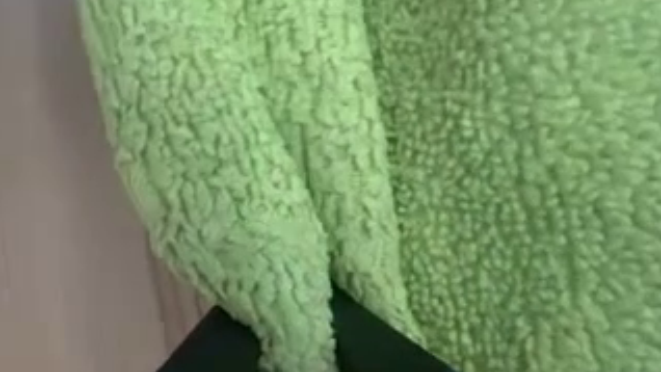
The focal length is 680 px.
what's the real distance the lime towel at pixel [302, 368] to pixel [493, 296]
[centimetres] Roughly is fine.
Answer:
About 3 cm
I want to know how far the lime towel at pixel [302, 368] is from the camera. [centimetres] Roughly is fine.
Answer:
About 8 cm
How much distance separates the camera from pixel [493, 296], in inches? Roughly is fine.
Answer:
About 4 in
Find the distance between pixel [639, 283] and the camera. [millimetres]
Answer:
About 92 mm
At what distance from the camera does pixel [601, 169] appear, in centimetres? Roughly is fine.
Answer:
About 10 cm
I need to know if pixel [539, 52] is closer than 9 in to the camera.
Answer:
Yes
